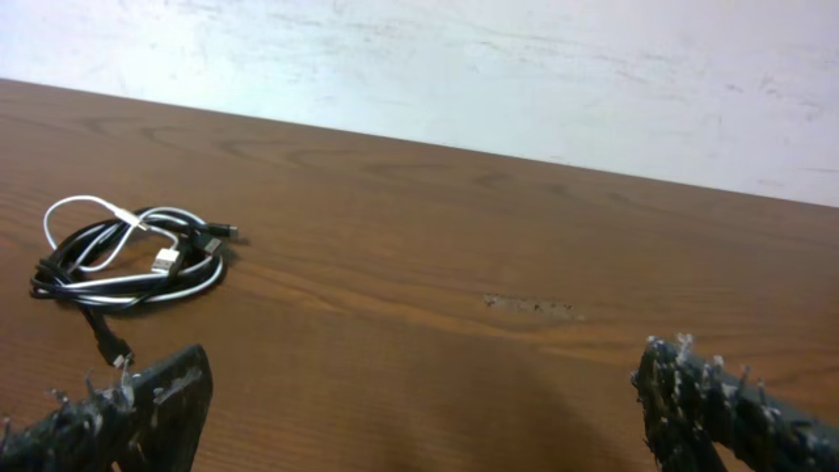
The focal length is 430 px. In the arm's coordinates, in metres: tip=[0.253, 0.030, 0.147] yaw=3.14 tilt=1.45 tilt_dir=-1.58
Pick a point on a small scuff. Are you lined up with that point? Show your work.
Small scuff: at (532, 306)
Where the gripper would land, going straight down: below the picture
Error right in the picture ~ 0.104 m
Error up in the picture ~ 0.202 m
Picture right, in the arm's axes = (cos(yaw), sin(yaw)) = (cos(3.14), sin(3.14)) = (-1.000, 0.002)
Picture up, in the arm's axes = (-sin(yaw), cos(yaw)) = (-0.002, -1.000)
Move = error right * picture right + error up * picture up = 0.104 * (-1.000, 0.002) + 0.202 * (-0.002, -1.000) = (-0.104, -0.202) m
Goal = tip + move = (0.253, 0.030) + (-0.104, -0.202) = (0.149, -0.172) m
Distance to move = sqrt((-0.104)**2 + (-0.202)**2) = 0.227 m
Lined up (within 0.02 m)? 0.227 >= 0.02, so no
